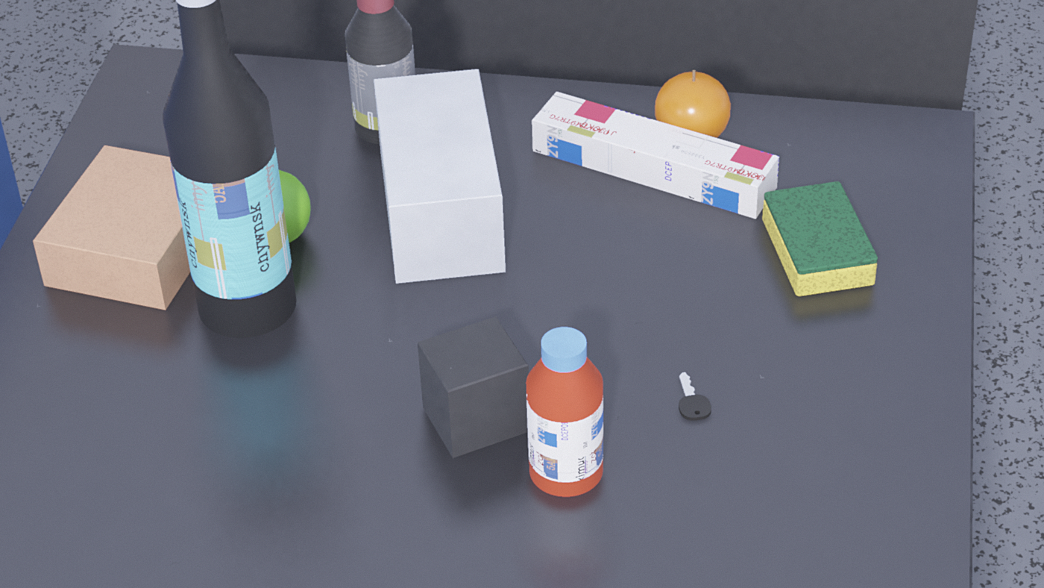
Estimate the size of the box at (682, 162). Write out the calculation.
True size ≈ 20.8 cm
Edge pixels: (532, 119), (774, 189)
Size in pixels = √((774 − 532)² + (189 − 119)²) = 252 px
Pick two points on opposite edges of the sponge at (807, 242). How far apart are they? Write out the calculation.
True size ≈ 6.9 cm
Edge pixels: (779, 255), (858, 220)
Size in pixels = √((858 − 779)² + (255 − 220)²) = 86 px
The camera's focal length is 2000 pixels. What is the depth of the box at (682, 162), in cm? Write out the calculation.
Depth = focal length × true size ÷ size in pixels = 2000 × 20.8 ÷ 252 = 165.1 cm
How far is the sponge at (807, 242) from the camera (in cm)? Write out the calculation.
Depth = focal length × true size ÷ size in pixels = 2000 × 6.9 ÷ 86 = 160.5 cm
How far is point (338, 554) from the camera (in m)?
1.359
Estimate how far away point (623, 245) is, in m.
1.589
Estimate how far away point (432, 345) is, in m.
1.411
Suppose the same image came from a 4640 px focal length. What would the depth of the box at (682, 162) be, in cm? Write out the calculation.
Depth = focal length × true size ÷ size in pixels = 4640 × 20.8 ÷ 252 = 383.0 cm
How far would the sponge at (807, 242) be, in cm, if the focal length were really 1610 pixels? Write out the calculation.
Depth = focal length × true size ÷ size in pixels = 1610 × 6.9 ÷ 86 = 129.2 cm
